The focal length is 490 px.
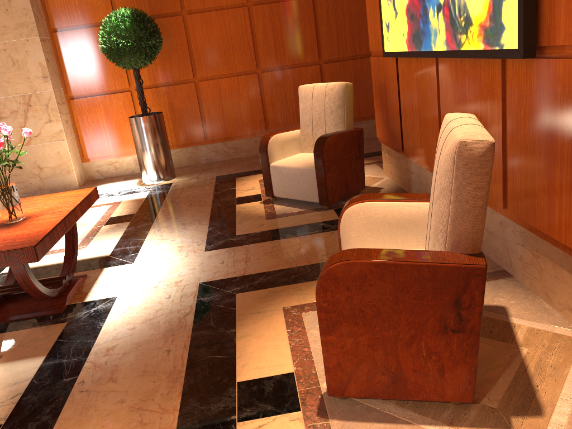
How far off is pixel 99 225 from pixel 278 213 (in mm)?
1669

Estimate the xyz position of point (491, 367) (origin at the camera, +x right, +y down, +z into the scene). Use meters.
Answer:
(0.81, 0.68, 1.94)

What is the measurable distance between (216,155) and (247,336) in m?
4.37

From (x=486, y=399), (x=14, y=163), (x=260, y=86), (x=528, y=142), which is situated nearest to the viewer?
(x=486, y=399)

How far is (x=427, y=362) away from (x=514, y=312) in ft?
2.65

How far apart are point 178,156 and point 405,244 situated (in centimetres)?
473

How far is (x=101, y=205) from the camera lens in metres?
5.13

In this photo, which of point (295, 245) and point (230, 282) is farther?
point (295, 245)

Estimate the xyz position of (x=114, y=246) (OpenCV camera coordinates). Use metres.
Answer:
(-1.34, 0.41, 3.89)

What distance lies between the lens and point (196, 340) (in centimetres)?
242

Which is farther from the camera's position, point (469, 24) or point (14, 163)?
point (14, 163)

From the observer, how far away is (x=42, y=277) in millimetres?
3470

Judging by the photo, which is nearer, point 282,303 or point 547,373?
point 547,373

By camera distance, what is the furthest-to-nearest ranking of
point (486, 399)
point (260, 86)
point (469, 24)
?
point (260, 86)
point (469, 24)
point (486, 399)

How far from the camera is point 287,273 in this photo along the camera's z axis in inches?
118

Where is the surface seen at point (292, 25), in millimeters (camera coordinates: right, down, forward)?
(87, -2098, 6156)

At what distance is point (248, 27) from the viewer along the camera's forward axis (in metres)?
6.11

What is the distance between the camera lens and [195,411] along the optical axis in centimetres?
193

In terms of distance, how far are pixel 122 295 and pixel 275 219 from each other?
1.40m

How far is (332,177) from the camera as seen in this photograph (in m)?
3.98

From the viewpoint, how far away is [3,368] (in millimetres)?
2407

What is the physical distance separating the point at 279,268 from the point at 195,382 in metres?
1.10

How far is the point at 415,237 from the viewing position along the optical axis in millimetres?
2221
